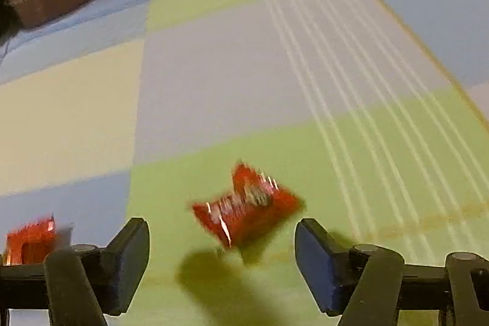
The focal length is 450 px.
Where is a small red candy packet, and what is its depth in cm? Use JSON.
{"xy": [257, 205], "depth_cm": 18.0}
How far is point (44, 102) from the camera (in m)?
0.322
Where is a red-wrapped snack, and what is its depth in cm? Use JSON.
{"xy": [30, 243], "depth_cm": 19.7}
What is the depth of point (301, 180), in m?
0.196
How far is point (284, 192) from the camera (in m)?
0.186
